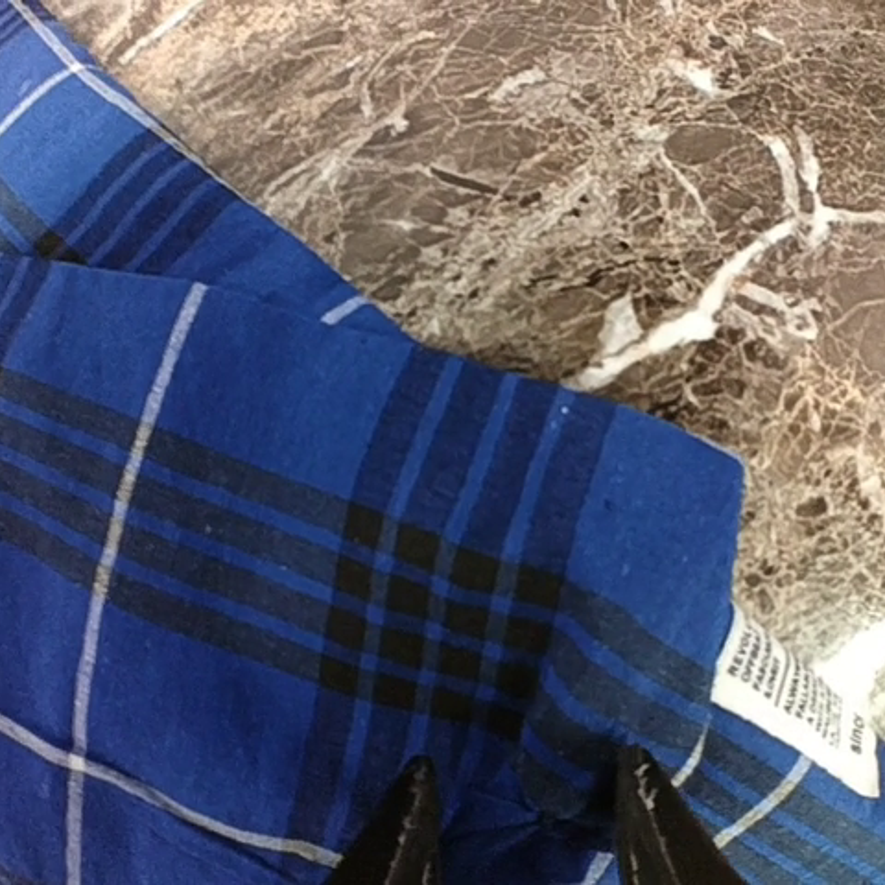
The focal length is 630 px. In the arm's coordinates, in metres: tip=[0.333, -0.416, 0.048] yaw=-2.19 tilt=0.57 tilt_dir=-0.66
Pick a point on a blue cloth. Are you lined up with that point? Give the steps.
Blue cloth: pixel (312, 463)
Going straight down, the gripper lands at: (530, 780)
Error right in the picture ≈ -0.036 m
Error up in the picture ≈ 0.053 m
Picture right, in the arm's axes = (cos(yaw), sin(yaw)) = (cos(-2.19), sin(-2.19)) = (-0.580, -0.814)
Picture up, in the arm's axes = (-sin(yaw), cos(yaw)) = (0.814, -0.580)
Move = error right · picture right + error up · picture up = -0.036 · (-0.580, -0.814) + 0.053 · (0.814, -0.580) = (0.064, -0.001) m
Goal = tip + move = (0.333, -0.416) + (0.064, -0.001) = (0.397, -0.417) m
Distance to move = √(0.064² + (-0.001)²) = 0.064 m
Lined up (within 0.02 m)? 0.064 ≥ 0.02, so no
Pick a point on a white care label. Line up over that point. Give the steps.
White care label: pixel (793, 701)
Going straight down, the gripper lands at: (530, 780)
Error right in the picture ≈ 0.052 m
Error up in the picture ≈ 0.006 m
Picture right, in the arm's axes = (cos(yaw), sin(yaw)) = (cos(-2.19), sin(-2.19)) = (-0.580, -0.814)
Picture up, in the arm's axes = (-sin(yaw), cos(yaw)) = (0.814, -0.580)
Move = error right · picture right + error up · picture up = 0.052 · (-0.580, -0.814) + 0.006 · (0.814, -0.580) = (-0.025, -0.046) m
Goal = tip + move = (0.333, -0.416) + (-0.025, -0.046) = (0.308, -0.462) m
Distance to move = √((-0.025)² + (-0.046)²) = 0.052 m
Lined up before moving (within 0.02 m)? 0.052 ≥ 0.02, so no
